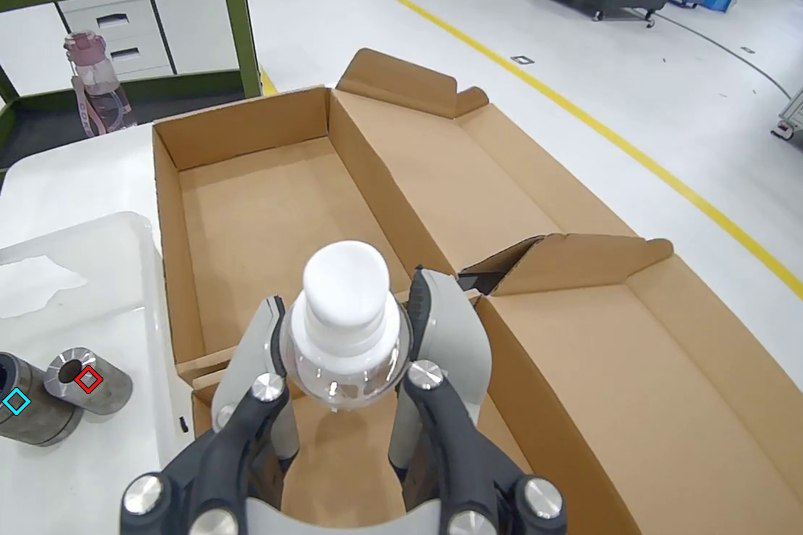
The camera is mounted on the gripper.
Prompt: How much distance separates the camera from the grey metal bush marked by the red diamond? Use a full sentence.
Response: From where the picture was taken, the grey metal bush marked by the red diamond is about 24.0 centimeters away.

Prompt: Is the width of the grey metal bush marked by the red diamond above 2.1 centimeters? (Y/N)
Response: Y.

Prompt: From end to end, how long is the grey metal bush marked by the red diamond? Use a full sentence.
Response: Taking its longest dimension, the grey metal bush marked by the red diamond measures about 6.1 centimeters.

